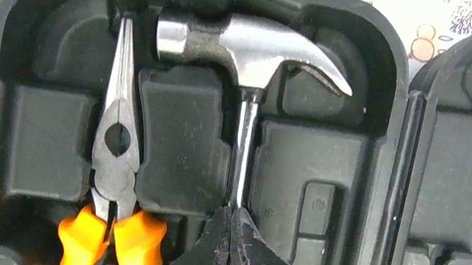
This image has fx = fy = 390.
If a robot sorting these two by position mixed up its rule and ordered them right-to-left instead of left-to-right, which comes first, the small hammer at (251, 45) or the orange-handled pliers at (108, 220)? Answer: the small hammer
Counting sideways only, which of the small hammer at (251, 45) or the orange-handled pliers at (108, 220) sits farther from the left side of the frame? Answer: the small hammer
